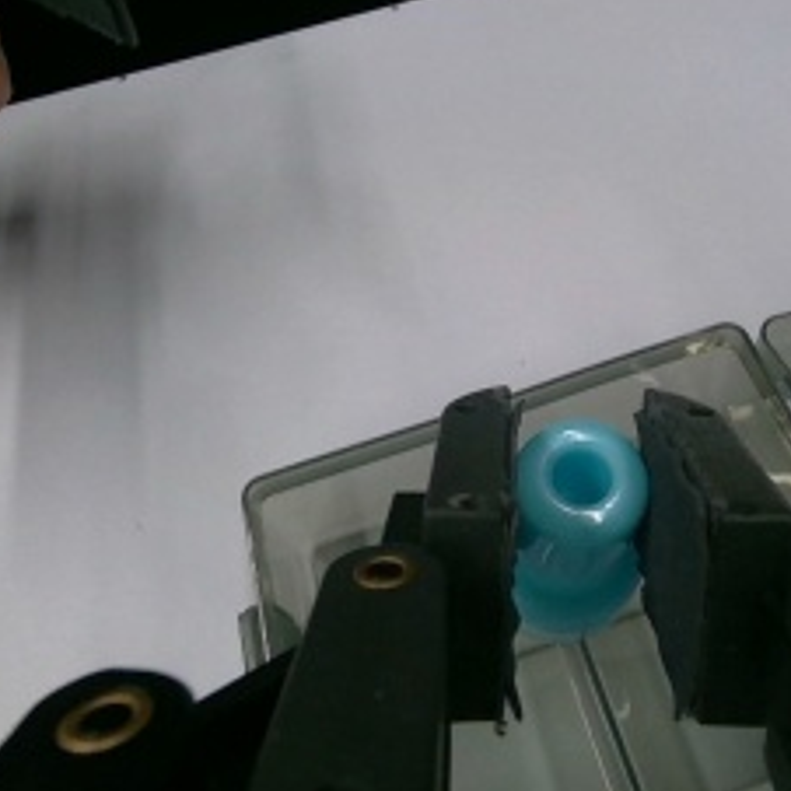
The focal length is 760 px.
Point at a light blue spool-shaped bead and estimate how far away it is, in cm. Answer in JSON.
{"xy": [579, 470], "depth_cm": 9.5}
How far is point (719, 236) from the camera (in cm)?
25.9
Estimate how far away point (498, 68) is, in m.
0.32
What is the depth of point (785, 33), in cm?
30.9
